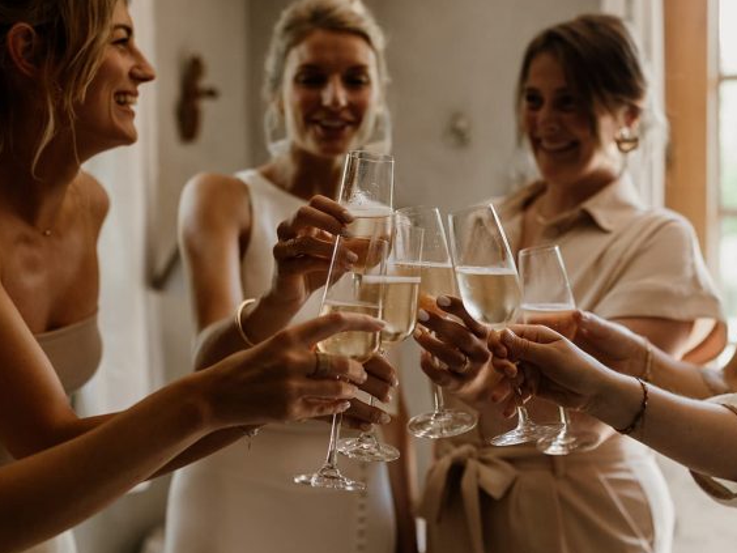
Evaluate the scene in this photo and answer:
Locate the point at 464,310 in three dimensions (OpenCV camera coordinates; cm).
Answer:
(12, 4, 127)

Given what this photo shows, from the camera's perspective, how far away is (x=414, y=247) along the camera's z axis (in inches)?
48.2

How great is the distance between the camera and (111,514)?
2763mm

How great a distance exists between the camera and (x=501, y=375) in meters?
1.34

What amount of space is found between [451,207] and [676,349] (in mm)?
1573

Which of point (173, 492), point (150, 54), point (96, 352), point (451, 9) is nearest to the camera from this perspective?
point (96, 352)

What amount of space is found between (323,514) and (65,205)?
80 cm

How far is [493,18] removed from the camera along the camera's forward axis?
11.0 feet

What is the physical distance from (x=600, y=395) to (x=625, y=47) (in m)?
0.89

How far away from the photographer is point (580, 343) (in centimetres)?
162

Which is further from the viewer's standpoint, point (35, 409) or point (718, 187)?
point (718, 187)

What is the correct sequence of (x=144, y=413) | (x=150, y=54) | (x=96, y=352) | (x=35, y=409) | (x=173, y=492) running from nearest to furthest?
(x=144, y=413)
(x=35, y=409)
(x=96, y=352)
(x=173, y=492)
(x=150, y=54)

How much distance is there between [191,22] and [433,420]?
224 cm

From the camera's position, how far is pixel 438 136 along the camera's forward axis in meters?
3.43

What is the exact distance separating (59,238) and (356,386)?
0.76m

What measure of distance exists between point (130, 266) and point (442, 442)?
1109 mm

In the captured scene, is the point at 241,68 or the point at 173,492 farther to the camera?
the point at 241,68

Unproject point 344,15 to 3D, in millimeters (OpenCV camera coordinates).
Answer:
(-51, -557, 2124)

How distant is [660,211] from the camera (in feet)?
6.42

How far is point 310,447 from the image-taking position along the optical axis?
6.57ft

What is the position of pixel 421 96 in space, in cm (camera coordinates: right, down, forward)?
(18, -63, 345)

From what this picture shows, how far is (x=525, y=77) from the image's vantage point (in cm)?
203

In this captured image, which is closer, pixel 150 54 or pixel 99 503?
pixel 99 503
